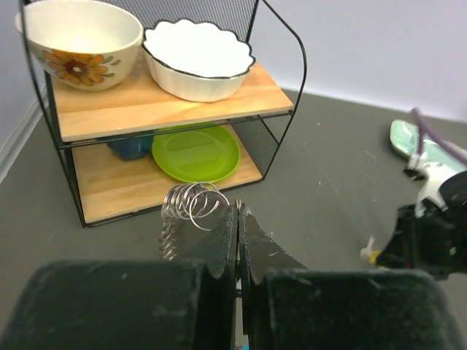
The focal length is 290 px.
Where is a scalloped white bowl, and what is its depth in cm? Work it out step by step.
Position in the image: (200, 62)
Edges: (145, 54), (250, 68)
Apparent size = √((250 - 145)² + (68 - 54)²) = 106 px
Physical size ≈ 12.3 cm
Distance = focal length · physical size / apparent size = 290 · 12.3 / 106 = 33.7 cm
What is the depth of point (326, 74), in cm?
73.5
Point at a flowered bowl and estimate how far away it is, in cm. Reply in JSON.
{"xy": [85, 41], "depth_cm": 32.9}
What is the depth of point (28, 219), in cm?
38.2
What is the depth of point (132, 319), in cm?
3.0
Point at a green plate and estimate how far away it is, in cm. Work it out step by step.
Position in the image: (201, 154)
Edges: (156, 163), (239, 150)
Apparent size = √((239 - 156)² + (163 - 150)²) = 84 px
Physical size ≈ 14.6 cm
Distance = focal length · physical size / apparent size = 290 · 14.6 / 84 = 50.4 cm
